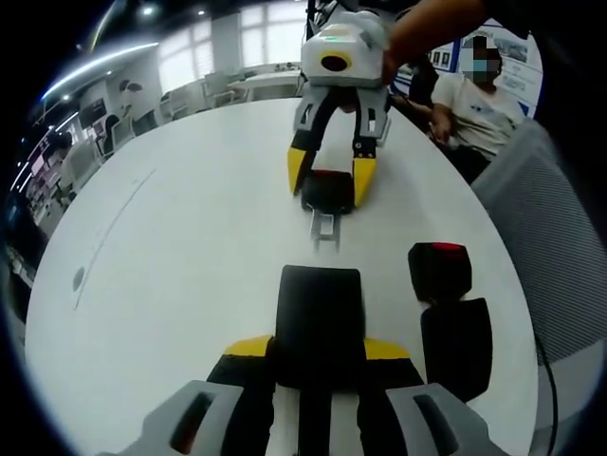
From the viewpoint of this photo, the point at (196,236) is 17.5 cm away.
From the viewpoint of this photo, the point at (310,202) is 18.5 cm away.
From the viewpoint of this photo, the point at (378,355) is 8.3 cm away.
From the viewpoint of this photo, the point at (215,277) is 14.9 cm away.
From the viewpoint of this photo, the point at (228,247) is 16.8 cm away.
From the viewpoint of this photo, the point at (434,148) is 32.8 cm away.
